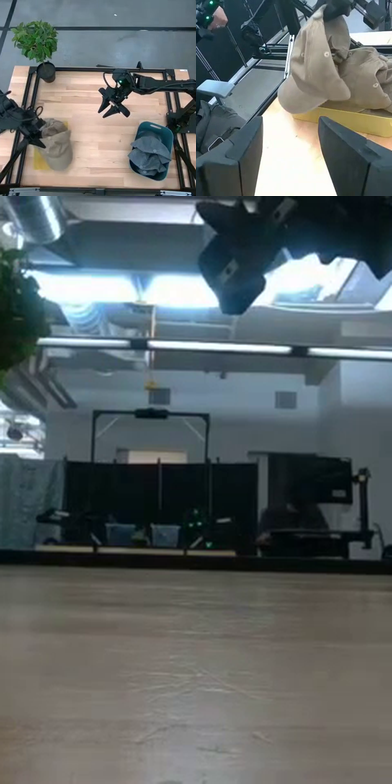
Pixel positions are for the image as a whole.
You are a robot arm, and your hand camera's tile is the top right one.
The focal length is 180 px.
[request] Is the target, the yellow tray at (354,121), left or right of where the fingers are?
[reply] right
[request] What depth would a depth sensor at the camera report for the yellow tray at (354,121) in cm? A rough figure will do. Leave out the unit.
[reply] 35
